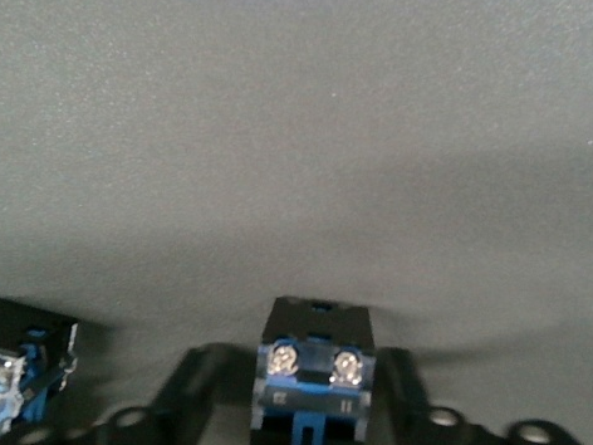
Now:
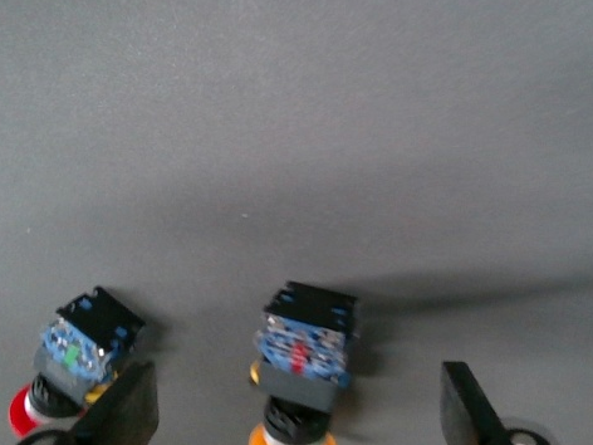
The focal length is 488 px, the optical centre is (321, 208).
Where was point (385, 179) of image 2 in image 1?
[118, 160]
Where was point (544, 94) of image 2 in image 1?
[306, 74]
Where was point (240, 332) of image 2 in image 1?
out of view
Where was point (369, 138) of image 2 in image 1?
[102, 106]
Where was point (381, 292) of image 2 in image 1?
[107, 310]
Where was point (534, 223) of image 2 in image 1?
[293, 227]
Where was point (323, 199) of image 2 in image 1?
[38, 180]
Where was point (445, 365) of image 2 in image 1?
on the gripper
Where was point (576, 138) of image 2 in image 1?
[339, 129]
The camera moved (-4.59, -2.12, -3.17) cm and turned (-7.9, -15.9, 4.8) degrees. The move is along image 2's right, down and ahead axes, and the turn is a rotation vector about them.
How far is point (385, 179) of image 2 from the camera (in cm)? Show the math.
Same point in image 1: (118, 160)
Lens distortion: small
Without the rotation = (118, 160) rotated by (7.9, 15.9, -4.8) degrees = (256, 107)
Disparity in x = 256 - 385 = -129 px
Pixels from centre = 256 - 321 = -65 px
Depth = (focal length · move right - pixels from centre · move ahead) / disparity = (488 · (-4.59) - (-65) · (-3.17)) / (-129) = (-2239.92 - 206.05) / (-129) = -2445.97 / (-129) = 19.0 cm
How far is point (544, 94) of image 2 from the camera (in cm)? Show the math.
Same point in image 1: (306, 74)
Lens distortion: small
Without the rotation = (306, 74) rotated by (7.9, 15.9, -4.8) degrees = (431, -11)
Disparity in x = 431 - 544 = -113 px
Pixels from centre = 431 - 321 = 110 px
Depth = (focal length · move right - pixels from centre · move ahead) / disparity = (488 · (-4.59) - 110 · (-3.17)) / (-113) = (-2239.92 - (-348.7)) / (-113) = -1891.22 / (-113) = 16.7 cm
